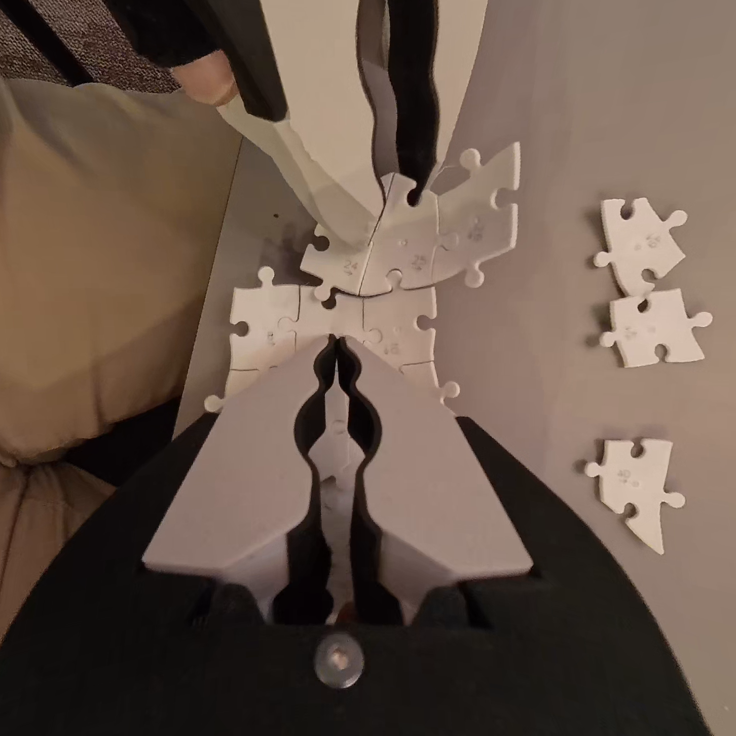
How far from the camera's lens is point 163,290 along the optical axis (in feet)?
0.708

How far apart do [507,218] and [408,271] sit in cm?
3.5

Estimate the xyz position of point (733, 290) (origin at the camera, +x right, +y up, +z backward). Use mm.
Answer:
(136, 28, -166)

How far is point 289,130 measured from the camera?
92 mm

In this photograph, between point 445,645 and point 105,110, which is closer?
point 445,645

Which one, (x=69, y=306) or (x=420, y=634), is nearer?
(x=420, y=634)

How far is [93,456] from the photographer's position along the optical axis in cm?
28.8

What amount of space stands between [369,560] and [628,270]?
14.9 centimetres

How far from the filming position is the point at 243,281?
6.25 inches

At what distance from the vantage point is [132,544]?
0.206 ft

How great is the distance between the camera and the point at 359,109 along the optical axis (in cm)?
10.1

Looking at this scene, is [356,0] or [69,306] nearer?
[356,0]

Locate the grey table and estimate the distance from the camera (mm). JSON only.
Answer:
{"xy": [640, 50], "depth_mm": 170}

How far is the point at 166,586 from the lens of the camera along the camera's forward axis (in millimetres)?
58

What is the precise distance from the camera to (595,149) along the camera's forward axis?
6.58 inches

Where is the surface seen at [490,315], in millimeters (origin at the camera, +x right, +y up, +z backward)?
(46, 20, -162)

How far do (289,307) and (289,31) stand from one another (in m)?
0.083

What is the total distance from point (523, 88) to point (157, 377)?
23.3cm

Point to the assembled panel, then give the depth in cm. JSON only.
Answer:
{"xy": [382, 314], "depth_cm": 15.0}
